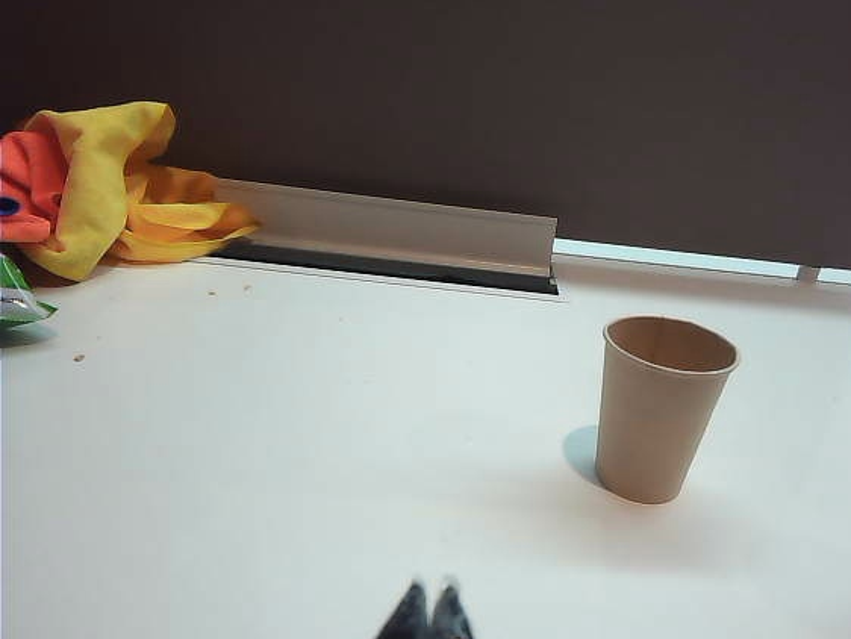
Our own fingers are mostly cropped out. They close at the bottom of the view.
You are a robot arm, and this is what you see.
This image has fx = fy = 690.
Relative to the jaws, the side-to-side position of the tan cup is 9 centimetres right.
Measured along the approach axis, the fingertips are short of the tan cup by 24 centimetres.
